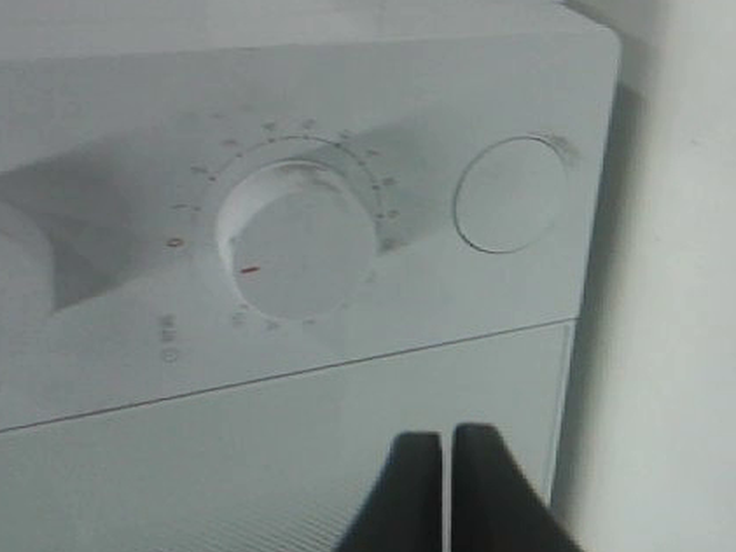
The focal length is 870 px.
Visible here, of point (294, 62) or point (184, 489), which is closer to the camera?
point (294, 62)

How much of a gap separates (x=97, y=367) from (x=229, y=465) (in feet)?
0.17

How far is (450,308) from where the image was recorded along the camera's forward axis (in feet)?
0.82

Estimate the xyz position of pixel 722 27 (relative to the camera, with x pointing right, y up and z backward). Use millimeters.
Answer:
(90, 63, -217)

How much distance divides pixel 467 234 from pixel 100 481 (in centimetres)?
12.1

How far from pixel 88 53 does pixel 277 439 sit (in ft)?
0.40

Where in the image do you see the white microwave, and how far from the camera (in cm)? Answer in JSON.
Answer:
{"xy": [219, 88], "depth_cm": 20.2}

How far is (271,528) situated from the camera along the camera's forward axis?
27.5 centimetres

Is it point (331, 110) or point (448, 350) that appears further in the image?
point (448, 350)

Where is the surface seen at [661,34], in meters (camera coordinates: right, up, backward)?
(0.082, 0.068, -0.240)

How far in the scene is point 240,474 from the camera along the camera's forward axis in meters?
0.26

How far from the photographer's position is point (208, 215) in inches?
8.49

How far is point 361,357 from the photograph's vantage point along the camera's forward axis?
0.825 ft

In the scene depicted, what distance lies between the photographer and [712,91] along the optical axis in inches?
8.74

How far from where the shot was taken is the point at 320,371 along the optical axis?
0.25 metres

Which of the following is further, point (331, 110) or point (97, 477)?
point (97, 477)

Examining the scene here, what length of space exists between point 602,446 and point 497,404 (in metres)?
0.04

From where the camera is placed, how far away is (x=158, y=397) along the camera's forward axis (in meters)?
0.24
